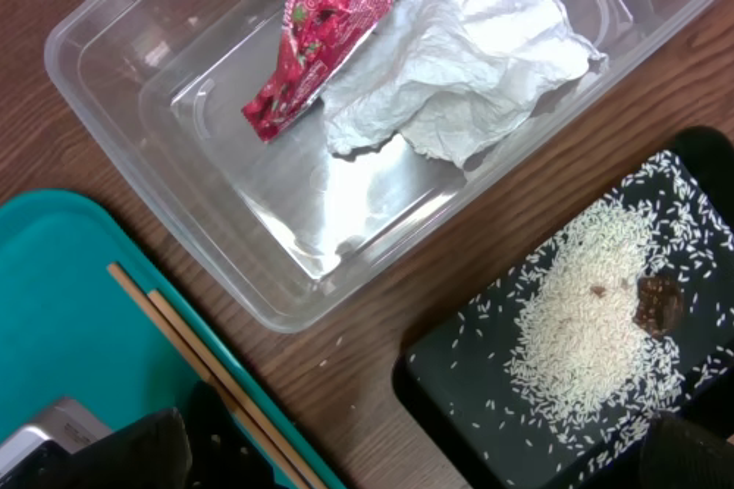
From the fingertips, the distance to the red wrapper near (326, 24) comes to 265 mm.
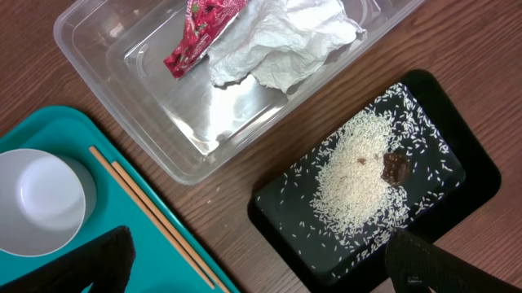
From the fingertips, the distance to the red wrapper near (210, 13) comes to 267 mm.
